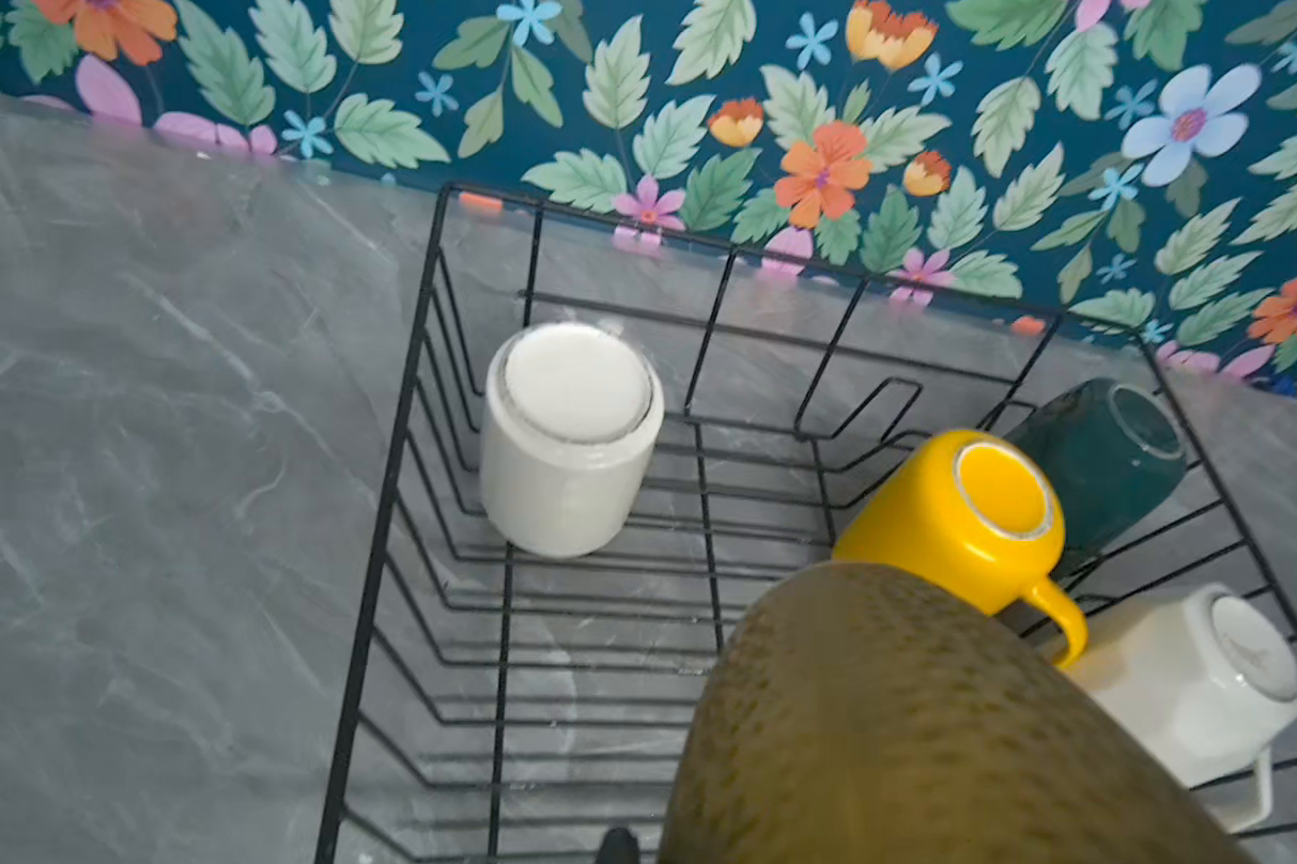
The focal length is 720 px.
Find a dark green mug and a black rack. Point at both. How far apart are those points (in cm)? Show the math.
Dark green mug: at (1106, 444), depth ≈ 37.1 cm
Black rack: at (528, 667), depth ≈ 35.0 cm
Offset across the image ≈ 31.2 cm
Depth offset = 37.1 − 35.0 = 2.1 cm
Total distance = √(offset across the image² + depth offset²) = √(31.2² + 2.1²) = 31.3 cm
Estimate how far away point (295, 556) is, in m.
0.353
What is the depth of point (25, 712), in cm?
28.9
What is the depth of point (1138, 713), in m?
0.316
